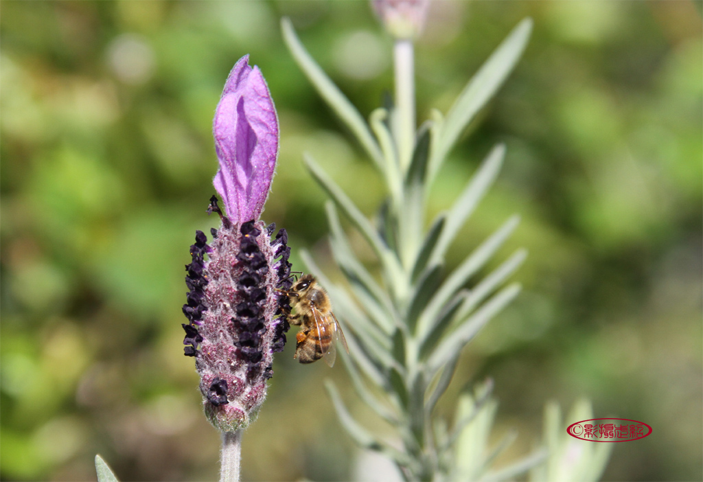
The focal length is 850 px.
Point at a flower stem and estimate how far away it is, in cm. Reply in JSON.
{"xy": [404, 101], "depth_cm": 13.3}
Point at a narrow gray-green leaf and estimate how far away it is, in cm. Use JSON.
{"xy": [479, 91], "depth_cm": 13.6}
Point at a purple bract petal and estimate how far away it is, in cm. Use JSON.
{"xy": [244, 143], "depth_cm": 10.5}
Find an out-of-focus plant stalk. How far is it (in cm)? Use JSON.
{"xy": [406, 148], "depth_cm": 13.9}
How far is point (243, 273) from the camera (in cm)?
10.3
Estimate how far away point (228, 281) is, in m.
0.104
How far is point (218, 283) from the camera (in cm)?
10.5
